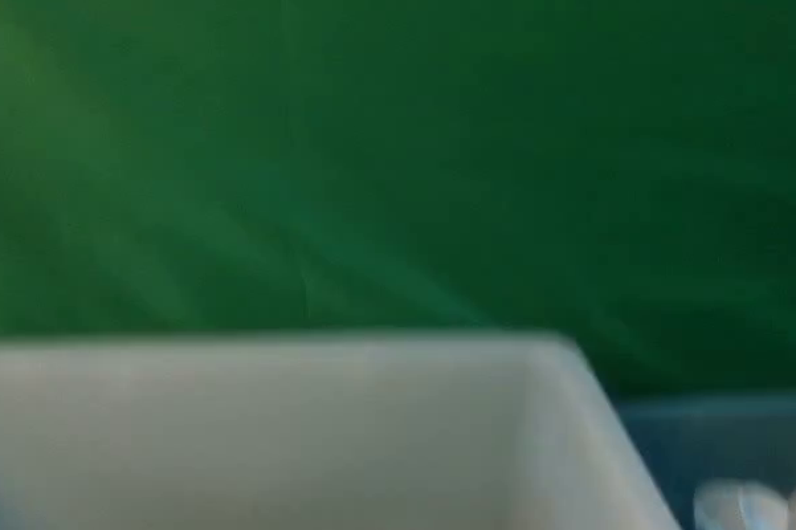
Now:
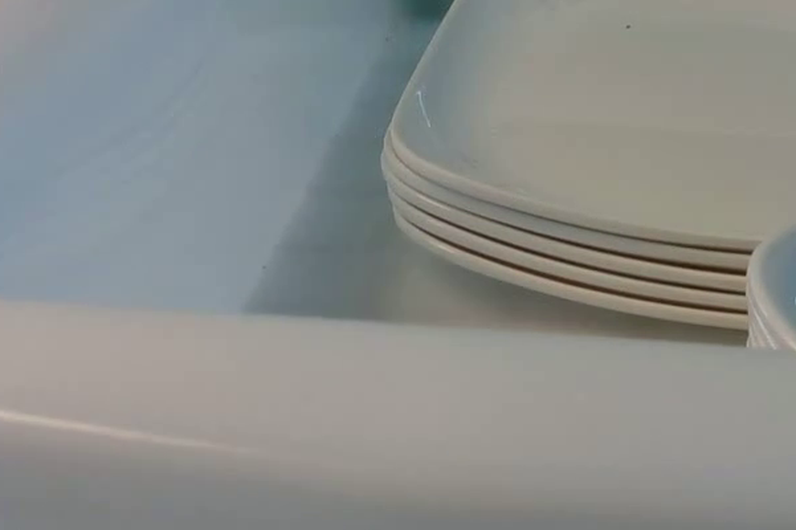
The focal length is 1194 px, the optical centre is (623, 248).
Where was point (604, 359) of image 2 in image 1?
out of view
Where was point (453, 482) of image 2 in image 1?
out of view
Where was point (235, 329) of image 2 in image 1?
out of view
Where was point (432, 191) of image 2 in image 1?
out of view
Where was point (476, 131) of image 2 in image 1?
out of view
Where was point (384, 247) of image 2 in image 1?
out of view
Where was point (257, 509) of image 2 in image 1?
out of view
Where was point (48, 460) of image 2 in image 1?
out of view
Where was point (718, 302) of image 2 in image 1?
out of view
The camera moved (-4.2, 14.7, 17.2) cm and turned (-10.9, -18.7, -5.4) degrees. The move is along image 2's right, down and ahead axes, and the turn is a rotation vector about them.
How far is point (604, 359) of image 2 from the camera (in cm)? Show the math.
Match in image 1: out of view, so can't triangulate
Depth ~ 14.1 cm
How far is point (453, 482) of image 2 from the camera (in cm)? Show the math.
Match in image 1: out of view, so can't triangulate
Depth ~ 12.8 cm
